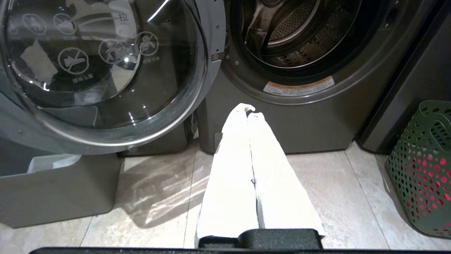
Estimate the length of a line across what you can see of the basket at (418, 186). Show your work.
Real span ≈ 41.3 cm
Edges: (418, 109), (418, 230)
Span in the image = 230 - 109 = 121 px
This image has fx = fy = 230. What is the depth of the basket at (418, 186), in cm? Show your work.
Depth = focal length * real span / span in the image = 230 * 41.3 / 121 = 78.5 cm
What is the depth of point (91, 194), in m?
0.739
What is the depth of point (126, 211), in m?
0.850
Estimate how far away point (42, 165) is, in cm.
72.4
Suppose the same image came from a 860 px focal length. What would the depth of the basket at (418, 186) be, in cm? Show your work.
Depth = focal length * real span / span in the image = 860 * 41.3 / 121 = 293.5 cm
